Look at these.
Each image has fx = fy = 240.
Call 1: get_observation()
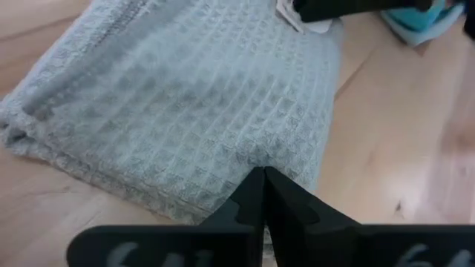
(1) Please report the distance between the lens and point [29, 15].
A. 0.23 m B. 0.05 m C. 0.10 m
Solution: C
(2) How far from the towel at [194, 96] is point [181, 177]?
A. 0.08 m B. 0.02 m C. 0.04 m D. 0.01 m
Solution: C
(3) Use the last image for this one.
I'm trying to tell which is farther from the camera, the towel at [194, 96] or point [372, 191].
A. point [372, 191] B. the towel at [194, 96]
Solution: A
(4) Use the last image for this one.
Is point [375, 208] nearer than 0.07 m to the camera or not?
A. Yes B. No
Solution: B
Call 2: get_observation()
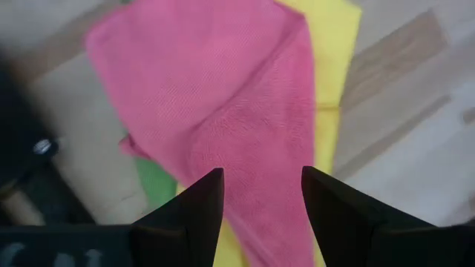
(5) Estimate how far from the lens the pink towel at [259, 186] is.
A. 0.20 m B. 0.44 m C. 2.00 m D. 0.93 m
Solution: A
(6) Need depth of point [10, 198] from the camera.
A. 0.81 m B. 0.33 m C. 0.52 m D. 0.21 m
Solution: D
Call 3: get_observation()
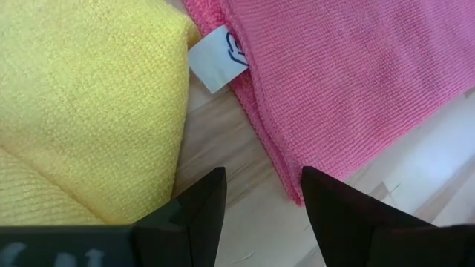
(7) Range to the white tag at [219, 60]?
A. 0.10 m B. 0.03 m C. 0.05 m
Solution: A
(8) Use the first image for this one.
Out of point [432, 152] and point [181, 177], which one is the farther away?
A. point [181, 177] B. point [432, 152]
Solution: B
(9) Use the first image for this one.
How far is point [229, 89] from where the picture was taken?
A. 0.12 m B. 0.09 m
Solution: A
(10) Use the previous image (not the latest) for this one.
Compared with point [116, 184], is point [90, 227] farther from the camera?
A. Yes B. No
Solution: B
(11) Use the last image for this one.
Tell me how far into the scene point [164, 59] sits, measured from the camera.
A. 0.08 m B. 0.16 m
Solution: A
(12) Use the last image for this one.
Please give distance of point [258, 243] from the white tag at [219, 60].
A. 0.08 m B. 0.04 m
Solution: A
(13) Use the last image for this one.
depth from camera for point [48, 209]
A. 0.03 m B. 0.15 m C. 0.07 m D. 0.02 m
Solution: C
